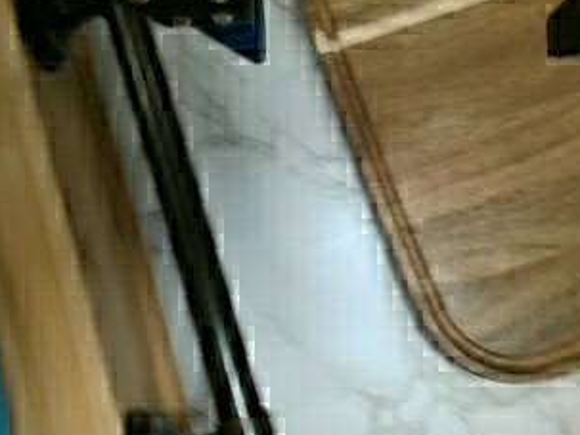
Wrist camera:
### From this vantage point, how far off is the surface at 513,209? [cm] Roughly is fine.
35

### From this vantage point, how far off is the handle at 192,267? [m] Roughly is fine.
0.27

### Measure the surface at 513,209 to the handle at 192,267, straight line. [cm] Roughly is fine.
20

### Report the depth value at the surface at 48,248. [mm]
236

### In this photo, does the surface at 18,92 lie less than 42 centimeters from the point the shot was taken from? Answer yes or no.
Yes.

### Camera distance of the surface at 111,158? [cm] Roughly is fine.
36

